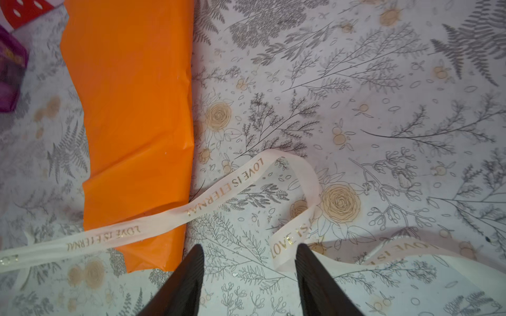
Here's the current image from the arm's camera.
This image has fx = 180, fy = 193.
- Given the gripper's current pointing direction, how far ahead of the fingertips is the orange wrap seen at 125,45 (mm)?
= 261
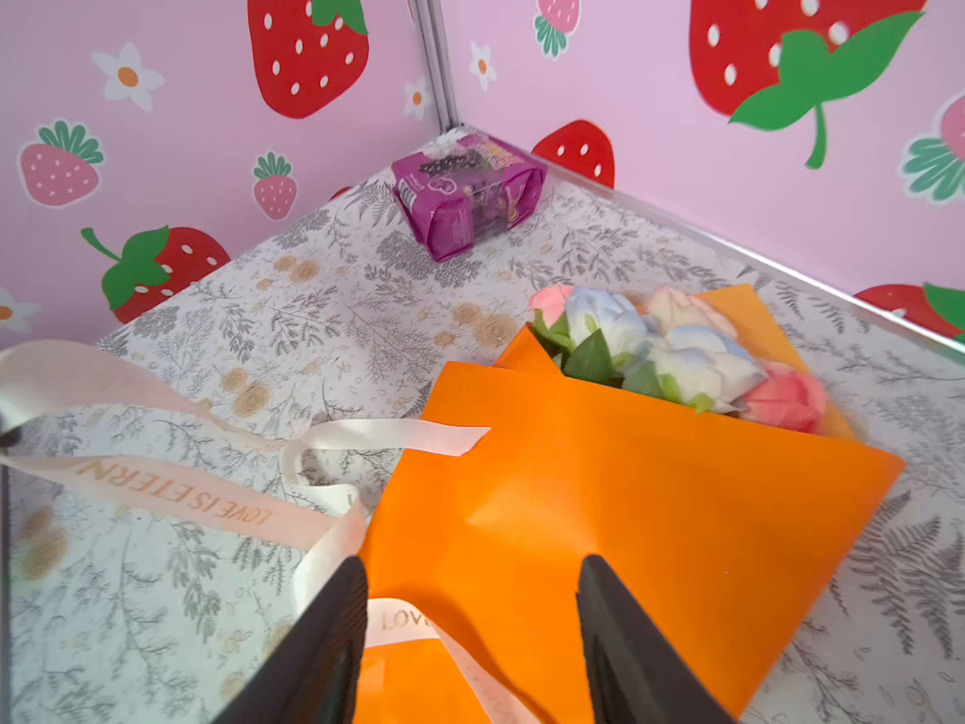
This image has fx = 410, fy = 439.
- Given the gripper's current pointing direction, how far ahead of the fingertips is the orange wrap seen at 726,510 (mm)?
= 126
